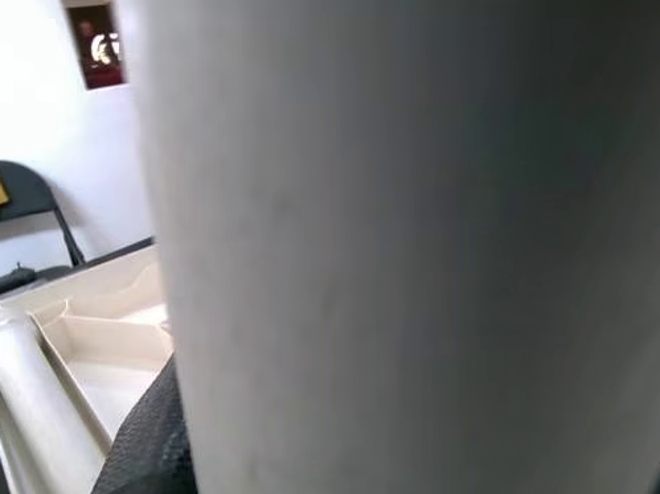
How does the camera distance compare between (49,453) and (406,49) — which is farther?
(49,453)

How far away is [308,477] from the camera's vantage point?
0.061 m

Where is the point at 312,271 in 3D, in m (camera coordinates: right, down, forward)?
(-0.002, 0.002, 0.051)

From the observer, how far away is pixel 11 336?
360 millimetres

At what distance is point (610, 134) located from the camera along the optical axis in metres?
0.046

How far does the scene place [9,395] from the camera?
293mm

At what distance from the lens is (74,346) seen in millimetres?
383

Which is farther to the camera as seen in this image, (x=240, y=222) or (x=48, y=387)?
(x=48, y=387)

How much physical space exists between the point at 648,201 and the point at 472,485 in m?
0.034

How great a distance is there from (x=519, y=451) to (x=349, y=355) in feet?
0.067

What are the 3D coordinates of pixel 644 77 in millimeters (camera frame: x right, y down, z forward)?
(26, -14, 45)

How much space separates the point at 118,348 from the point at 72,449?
13.6cm

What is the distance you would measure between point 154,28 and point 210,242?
0.83 inches

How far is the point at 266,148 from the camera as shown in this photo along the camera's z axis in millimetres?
49

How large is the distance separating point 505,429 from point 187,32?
0.162 ft

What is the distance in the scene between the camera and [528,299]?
5.0 centimetres

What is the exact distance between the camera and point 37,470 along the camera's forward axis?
0.238 m

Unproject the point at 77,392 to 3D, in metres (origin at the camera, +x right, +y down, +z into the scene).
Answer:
(-0.143, 0.083, 0.297)

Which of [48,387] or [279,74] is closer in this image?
[279,74]

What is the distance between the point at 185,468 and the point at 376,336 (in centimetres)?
3.0

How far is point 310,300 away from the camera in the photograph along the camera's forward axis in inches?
2.06
